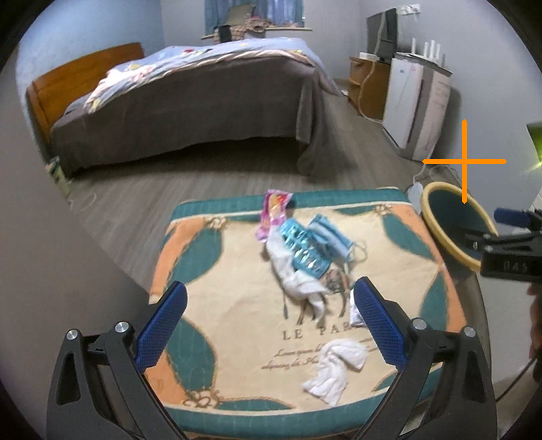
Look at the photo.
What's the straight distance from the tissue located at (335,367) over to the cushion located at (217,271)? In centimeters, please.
22.1
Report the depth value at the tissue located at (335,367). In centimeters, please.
19.9
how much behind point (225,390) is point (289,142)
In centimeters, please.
86.9
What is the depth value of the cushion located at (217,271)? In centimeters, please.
31.2
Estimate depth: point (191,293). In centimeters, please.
28.4
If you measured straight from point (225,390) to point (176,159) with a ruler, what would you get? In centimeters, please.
107.8
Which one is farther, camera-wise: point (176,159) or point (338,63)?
point (338,63)
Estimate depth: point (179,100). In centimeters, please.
72.1
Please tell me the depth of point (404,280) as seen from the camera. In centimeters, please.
27.5
